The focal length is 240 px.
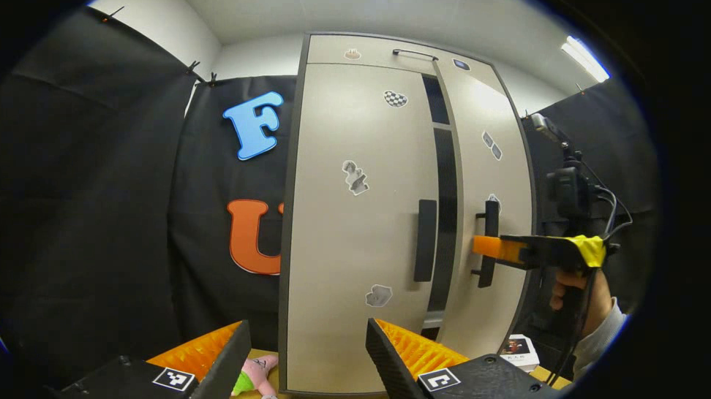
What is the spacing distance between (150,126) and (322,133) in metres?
0.647

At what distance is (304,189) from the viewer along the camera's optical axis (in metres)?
0.356

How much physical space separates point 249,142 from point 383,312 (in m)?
0.799

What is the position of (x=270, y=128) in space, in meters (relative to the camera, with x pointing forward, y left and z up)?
(0.832, 0.318, 0.324)

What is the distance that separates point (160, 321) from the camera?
1.562ft

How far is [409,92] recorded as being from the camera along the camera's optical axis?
410 millimetres

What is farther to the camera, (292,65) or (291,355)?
(292,65)

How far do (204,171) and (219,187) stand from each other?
3.86 inches

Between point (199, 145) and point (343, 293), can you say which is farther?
point (199, 145)

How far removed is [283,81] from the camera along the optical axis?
0.872 meters

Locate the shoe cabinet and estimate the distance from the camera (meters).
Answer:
(354, 307), 0.338 meters

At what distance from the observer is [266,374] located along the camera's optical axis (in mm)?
404

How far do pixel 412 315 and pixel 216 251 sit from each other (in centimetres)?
68.6

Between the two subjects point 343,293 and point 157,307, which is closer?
point 343,293

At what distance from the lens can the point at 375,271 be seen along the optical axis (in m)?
0.350

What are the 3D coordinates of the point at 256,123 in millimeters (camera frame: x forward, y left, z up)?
(825, 376, 352)

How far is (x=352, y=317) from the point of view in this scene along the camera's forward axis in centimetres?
33.5

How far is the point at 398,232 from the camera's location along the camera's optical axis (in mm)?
363
